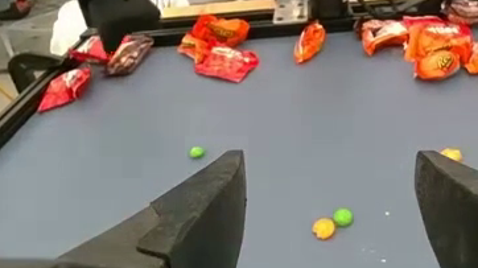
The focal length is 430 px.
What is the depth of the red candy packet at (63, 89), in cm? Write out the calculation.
True size ≈ 6.3 cm
Opposite edges: (41, 101), (90, 76)
Apparent size = √((90 − 41)² + (101 − 76)²) = 55 px
Depth = focal length × true size ÷ apparent size = 430 × 6.3 ÷ 55 = 49.3 cm
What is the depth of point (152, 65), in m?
0.58
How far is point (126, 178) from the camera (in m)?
0.39
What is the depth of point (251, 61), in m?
0.55
